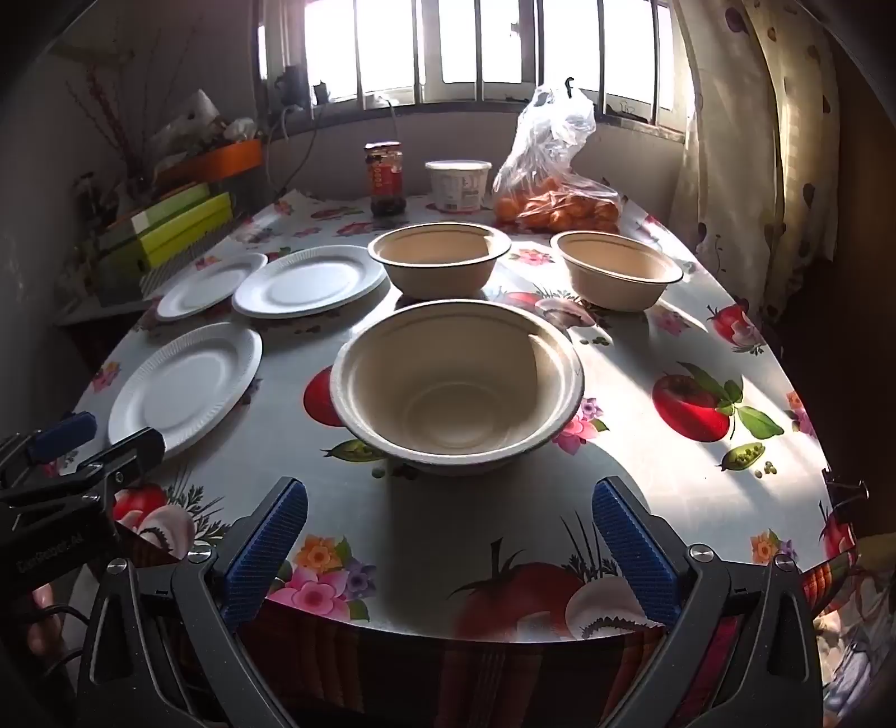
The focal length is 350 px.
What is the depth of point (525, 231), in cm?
47.4
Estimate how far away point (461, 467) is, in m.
0.13
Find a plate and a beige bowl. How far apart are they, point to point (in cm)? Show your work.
Plate: at (191, 382), depth ~ 24.6 cm
Beige bowl: at (434, 274), depth ~ 26.2 cm
Offset across the image ~ 23.4 cm
Depth offset = 26.2 - 24.6 = 1.6 cm
Distance = sqrt(offset across the image**2 + depth offset**2) = sqrt(23.4**2 + 1.6**2) = 23.5 cm
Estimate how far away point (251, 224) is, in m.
0.53
